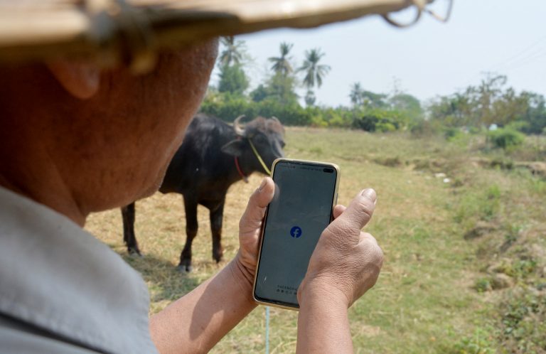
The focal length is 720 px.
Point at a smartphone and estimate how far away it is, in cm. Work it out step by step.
Pixel: (293, 228)
Endpoints: (270, 303), (313, 161)
Size in the image = √((313 - 270)² + (303 - 161)²) = 148 px
Actual size ≈ 15.7 cm
Depth = focal length × actual size / size in the image = 720 × 15.7 / 148 = 76.4 cm
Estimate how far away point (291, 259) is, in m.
0.75
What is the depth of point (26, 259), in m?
0.53
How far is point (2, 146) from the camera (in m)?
0.54
